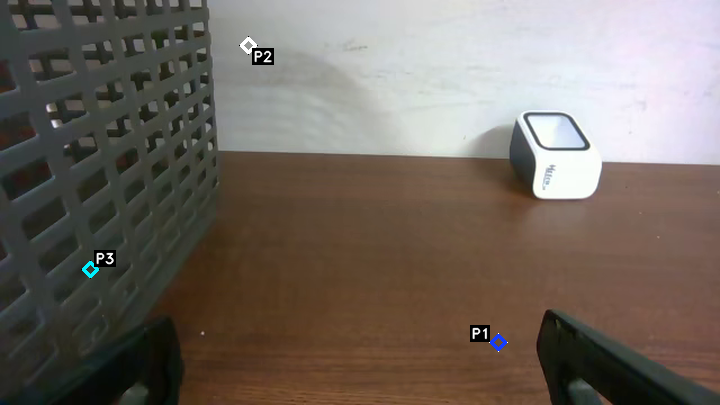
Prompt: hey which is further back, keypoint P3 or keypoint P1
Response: Keypoint P1

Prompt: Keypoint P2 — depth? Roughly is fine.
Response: Around 56 centimetres

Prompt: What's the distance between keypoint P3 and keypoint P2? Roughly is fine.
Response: Around 44 centimetres

